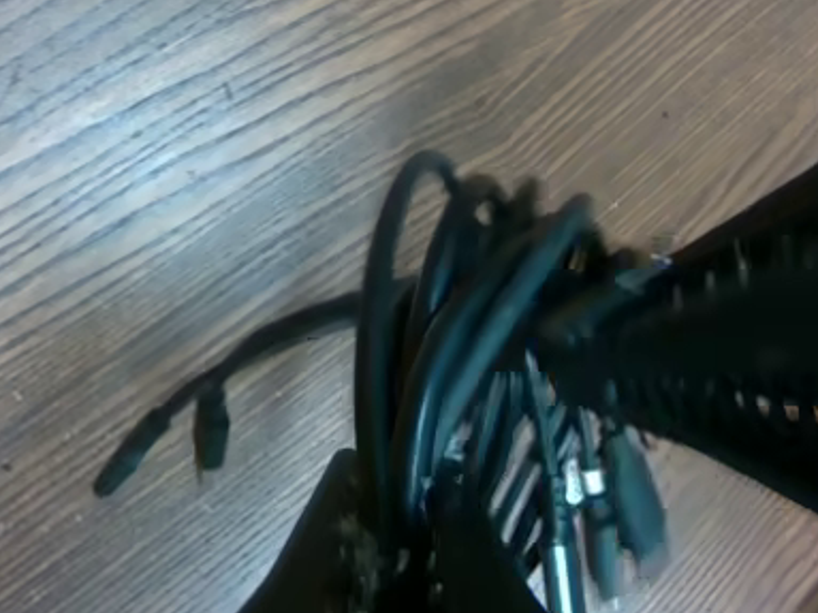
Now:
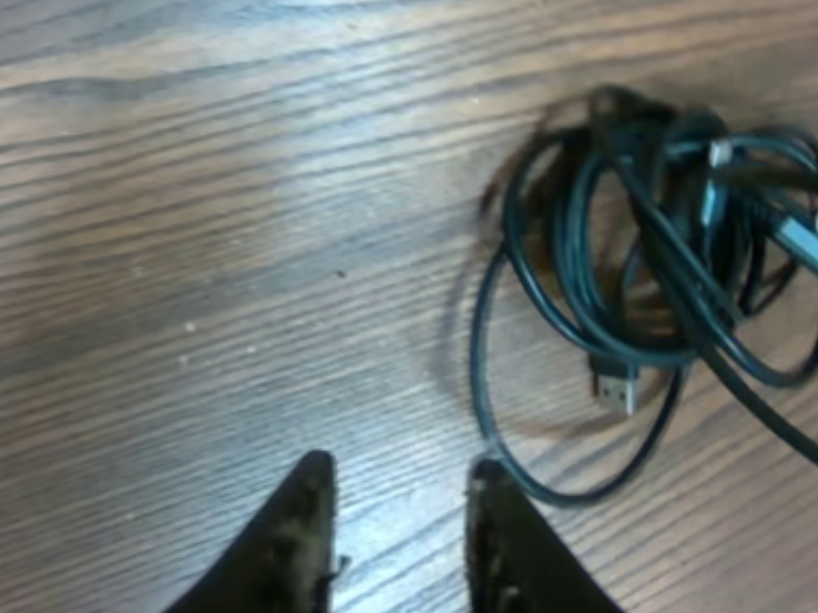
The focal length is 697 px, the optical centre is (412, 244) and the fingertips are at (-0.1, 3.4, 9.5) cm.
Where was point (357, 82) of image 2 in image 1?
out of view
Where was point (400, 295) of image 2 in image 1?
[82, 464]
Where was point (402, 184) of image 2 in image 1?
[41, 358]
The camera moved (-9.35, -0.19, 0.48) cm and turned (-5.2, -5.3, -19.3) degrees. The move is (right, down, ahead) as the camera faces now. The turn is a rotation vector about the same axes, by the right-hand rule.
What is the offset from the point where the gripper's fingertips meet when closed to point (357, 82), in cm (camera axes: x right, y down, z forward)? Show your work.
In image 1: out of view, so can't triangulate
Depth by eye: about 21.3 cm
Right of the camera = (x - centre x) * depth / focal length = (357 - 412) * 21.3 / 697 = -1.7 cm
Down from the camera = (y - centre y) * depth / focal length = (82 - 244) * 21.3 / 697 = -5.0 cm
From the fingertips = (right, down, depth) - fingertips = (-1.7, -5.0, 21.3) - (-0.1, 3.4, 9.5) = (-1.6, -8.4, 11.8) cm
If I closed now, would that point be between the fingertips? no
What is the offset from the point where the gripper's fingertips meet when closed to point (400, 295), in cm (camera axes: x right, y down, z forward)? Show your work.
In image 1: (82, 464)
Lens distortion: small
With the camera's turn undone = (82, 464) rotated by (5.2, 5.3, 19.3) degrees = (121, 287)
Parallax in x = 121 - 400 = -279 px
Pixels from centre = 121 - 412 = -291 px
Depth = (focal length * move right - pixels from centre * move ahead) / parallax = (697 * (-9.35) - (-291) * 0.48) / (-279) = (-6516.95 - (-139.68)) / (-279) = -6377.27 / (-279) = 22.9 cm
Right of the camera = (x - centre x) * depth / focal length = (400 - 412) * 22.9 / 697 = -0.4 cm
Down from the camera = (y - centre y) * depth / focal length = (295 - 244) * 22.9 / 697 = 1.7 cm
From the fingertips = (right, down, depth) - fingertips = (-0.4, 1.7, 22.9) - (-0.1, 3.4, 9.5) = (-0.3, -1.7, 13.4) cm
If I closed now, would that point be between the fingertips? no
